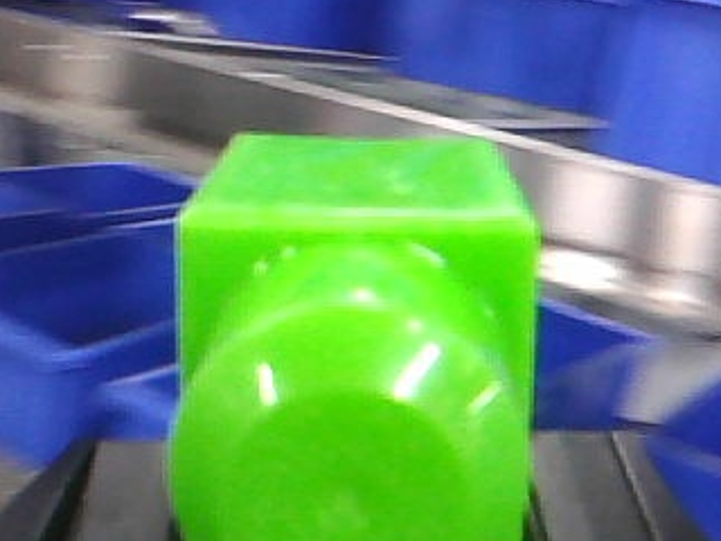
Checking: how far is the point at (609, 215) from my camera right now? about 35.9 in
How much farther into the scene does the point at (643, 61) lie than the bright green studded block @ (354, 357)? about 32.7 in
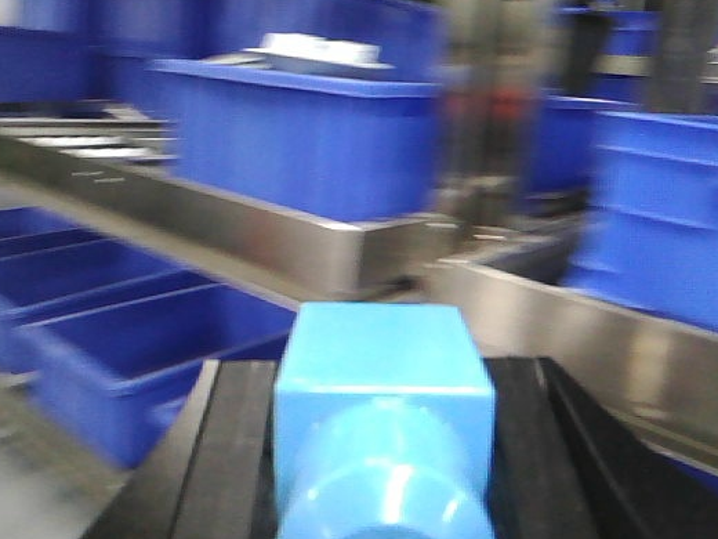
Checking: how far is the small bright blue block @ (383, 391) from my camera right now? about 3.9 in
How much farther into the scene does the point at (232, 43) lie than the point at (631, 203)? about 39.3 in
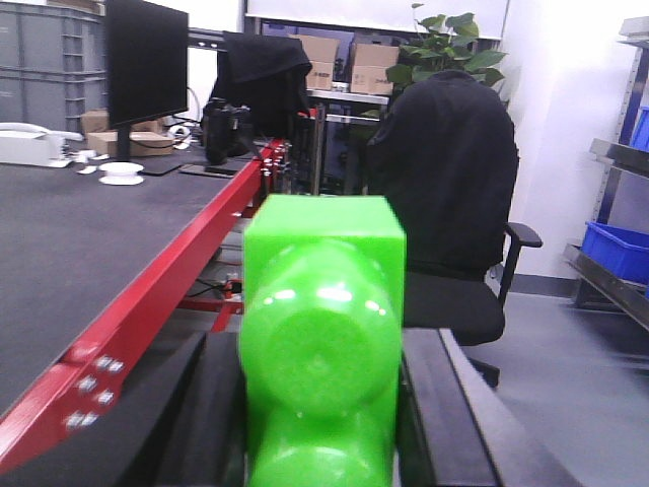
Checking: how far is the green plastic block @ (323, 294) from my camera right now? about 3.2 in
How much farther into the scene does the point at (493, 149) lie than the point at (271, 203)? about 70.7 in
